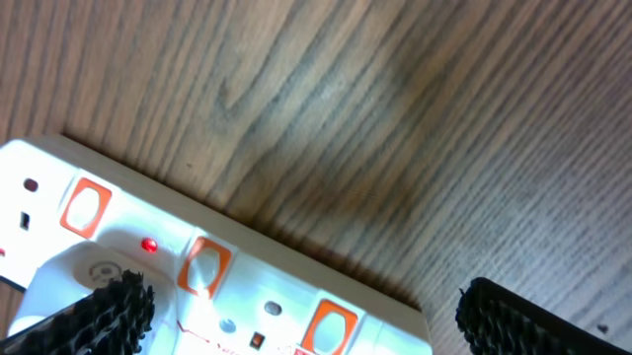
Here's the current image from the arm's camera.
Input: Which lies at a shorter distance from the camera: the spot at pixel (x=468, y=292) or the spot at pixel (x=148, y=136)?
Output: spot at pixel (x=468, y=292)
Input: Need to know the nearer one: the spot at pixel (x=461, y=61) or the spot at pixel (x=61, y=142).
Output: spot at pixel (x=461, y=61)
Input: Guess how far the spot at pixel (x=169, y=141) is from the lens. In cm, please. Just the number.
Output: 13.8
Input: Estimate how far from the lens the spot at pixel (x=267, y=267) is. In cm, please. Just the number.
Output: 12.2
